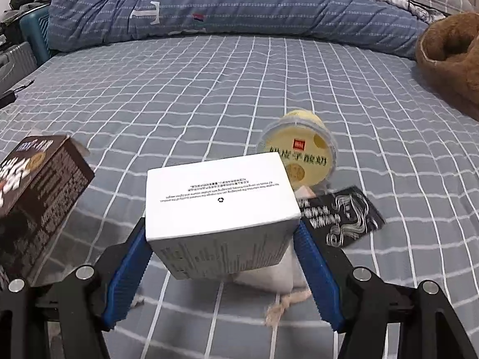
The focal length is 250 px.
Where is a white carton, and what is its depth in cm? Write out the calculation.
Position in the image: (220, 208)
Endpoints: (146, 229), (299, 208)
Apparent size = sqrt((299 - 146)^2 + (229 - 208)^2) = 154 px
Actual size: about 6.7 cm
Depth = focal length * actual size / apparent size = 250 * 6.7 / 154 = 10.9 cm
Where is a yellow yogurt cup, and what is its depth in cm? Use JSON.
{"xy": [298, 151], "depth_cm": 24.8}
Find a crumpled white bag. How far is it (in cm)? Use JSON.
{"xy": [274, 275], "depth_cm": 18.3}
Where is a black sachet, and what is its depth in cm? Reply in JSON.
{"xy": [344, 216], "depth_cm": 23.4}
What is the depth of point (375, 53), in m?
0.670
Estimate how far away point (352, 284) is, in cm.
6.5
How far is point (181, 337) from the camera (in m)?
0.163
